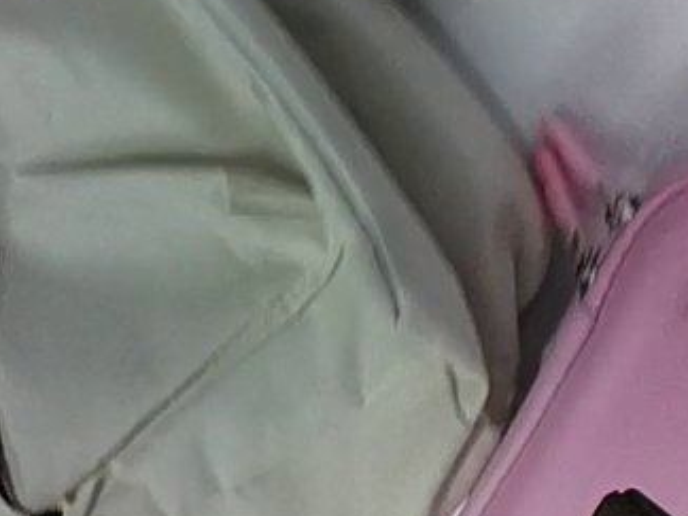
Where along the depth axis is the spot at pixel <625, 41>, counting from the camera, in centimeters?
19.6 centimeters
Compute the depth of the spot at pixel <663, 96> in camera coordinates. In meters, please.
0.192 meters
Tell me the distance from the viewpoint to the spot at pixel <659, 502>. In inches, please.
6.1 inches
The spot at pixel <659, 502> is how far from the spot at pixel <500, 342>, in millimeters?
59 millimeters
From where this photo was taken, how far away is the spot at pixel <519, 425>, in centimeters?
17.0 centimeters
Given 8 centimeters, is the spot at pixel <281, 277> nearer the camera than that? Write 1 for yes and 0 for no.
0
